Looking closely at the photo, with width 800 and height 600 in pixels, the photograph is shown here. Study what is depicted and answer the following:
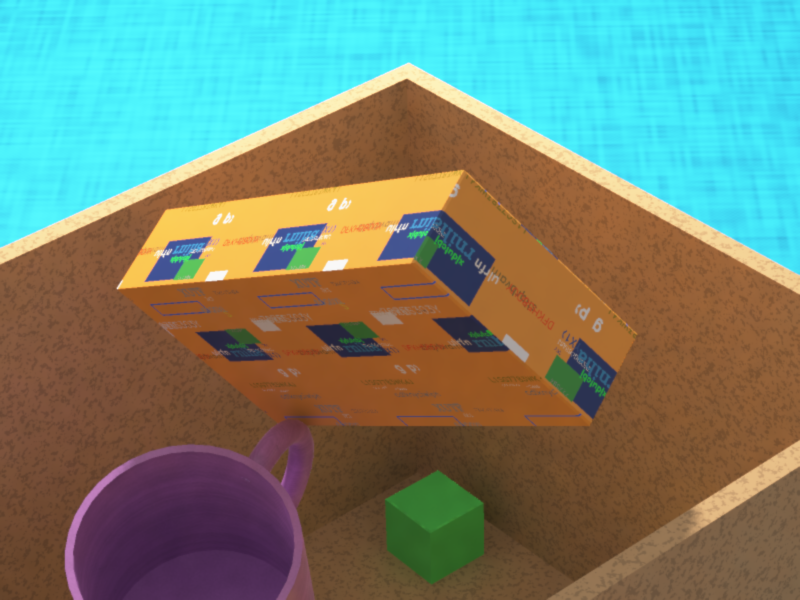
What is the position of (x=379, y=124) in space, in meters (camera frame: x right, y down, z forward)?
(-0.009, -0.075, 1.064)

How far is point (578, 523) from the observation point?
1.098m

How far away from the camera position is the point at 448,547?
1.116 metres

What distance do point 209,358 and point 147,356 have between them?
0.267 feet

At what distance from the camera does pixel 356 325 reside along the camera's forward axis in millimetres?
855

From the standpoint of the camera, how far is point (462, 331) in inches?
32.08

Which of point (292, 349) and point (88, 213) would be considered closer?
point (292, 349)

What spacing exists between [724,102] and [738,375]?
52.5cm

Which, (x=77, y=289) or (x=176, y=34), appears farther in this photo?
(x=176, y=34)

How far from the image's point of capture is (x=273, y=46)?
5.056ft

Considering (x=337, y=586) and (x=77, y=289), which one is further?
(x=337, y=586)

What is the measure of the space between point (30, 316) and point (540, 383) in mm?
248

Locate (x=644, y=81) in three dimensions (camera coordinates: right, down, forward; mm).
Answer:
(147, -132, 1494)

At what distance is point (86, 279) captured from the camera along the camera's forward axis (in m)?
0.988

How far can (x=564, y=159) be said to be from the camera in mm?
1006

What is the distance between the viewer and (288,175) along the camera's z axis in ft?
3.412

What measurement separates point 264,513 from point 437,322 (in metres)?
0.164

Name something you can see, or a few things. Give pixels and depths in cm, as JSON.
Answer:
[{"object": "block", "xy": [434, 526], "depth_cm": 110.5}]
